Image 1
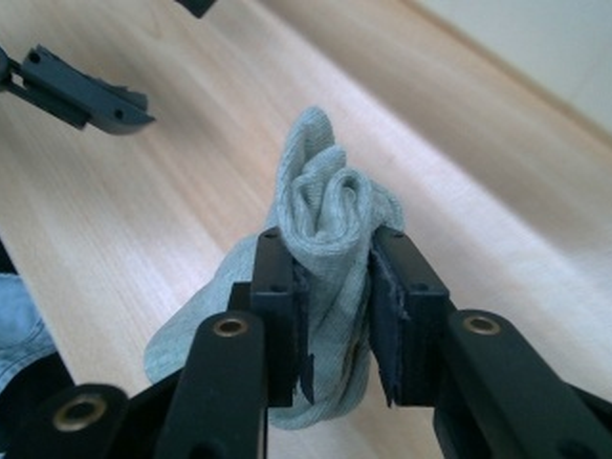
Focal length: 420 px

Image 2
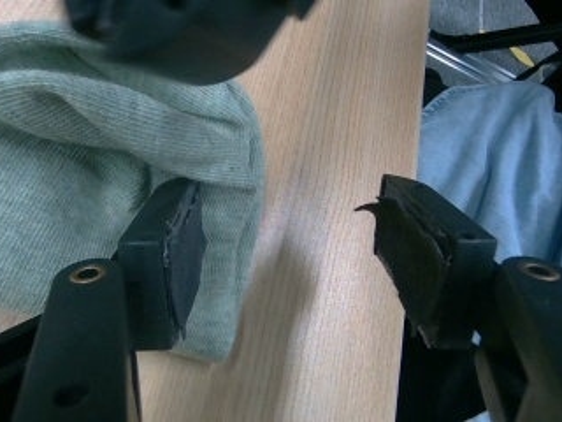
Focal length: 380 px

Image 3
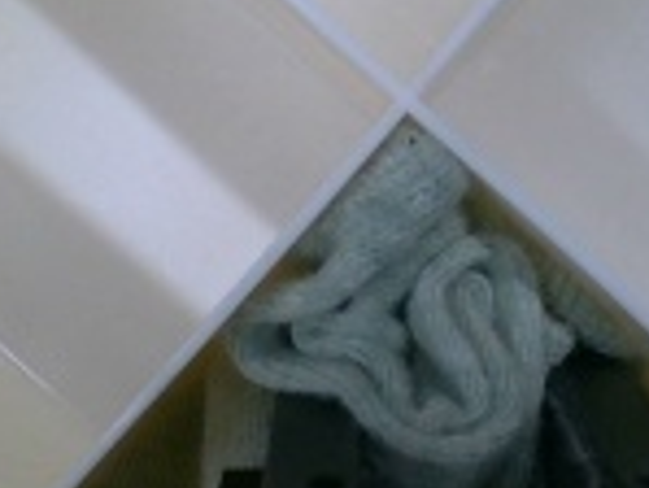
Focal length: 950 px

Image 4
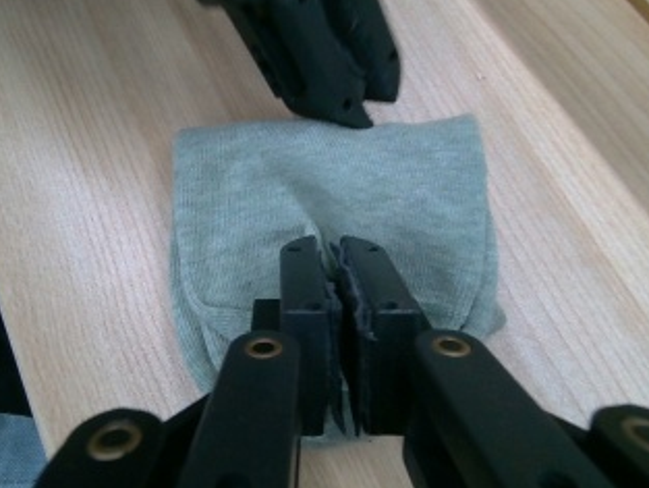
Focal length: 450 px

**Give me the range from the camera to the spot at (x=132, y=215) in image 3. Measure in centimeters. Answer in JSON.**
{"result_cm": 12.9}

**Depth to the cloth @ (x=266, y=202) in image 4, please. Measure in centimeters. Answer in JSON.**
{"result_cm": 11.0}

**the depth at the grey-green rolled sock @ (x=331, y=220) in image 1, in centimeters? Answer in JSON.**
{"result_cm": 9.4}

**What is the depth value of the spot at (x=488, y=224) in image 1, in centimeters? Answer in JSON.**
{"result_cm": 15.8}

